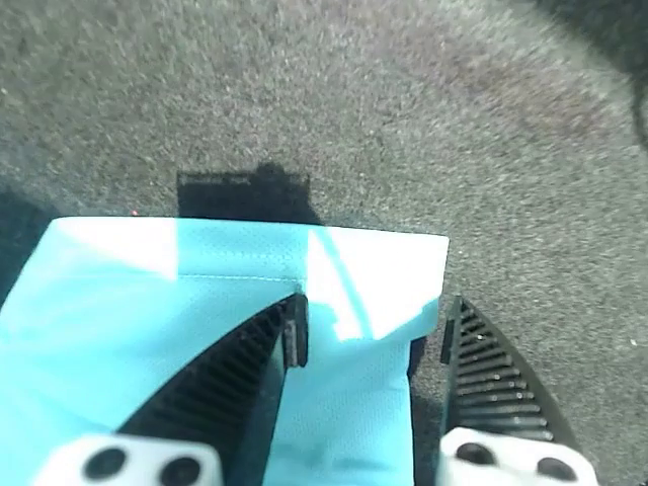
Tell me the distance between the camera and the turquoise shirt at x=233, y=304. 13.8cm
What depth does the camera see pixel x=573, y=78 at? 13.2cm
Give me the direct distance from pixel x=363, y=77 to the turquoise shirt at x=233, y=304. 7.7cm
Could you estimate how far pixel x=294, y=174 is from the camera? 14.2cm
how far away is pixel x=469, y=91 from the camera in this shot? 13.4cm
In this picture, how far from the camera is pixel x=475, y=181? 14.1cm
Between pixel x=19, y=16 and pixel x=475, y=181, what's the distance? 14.1cm
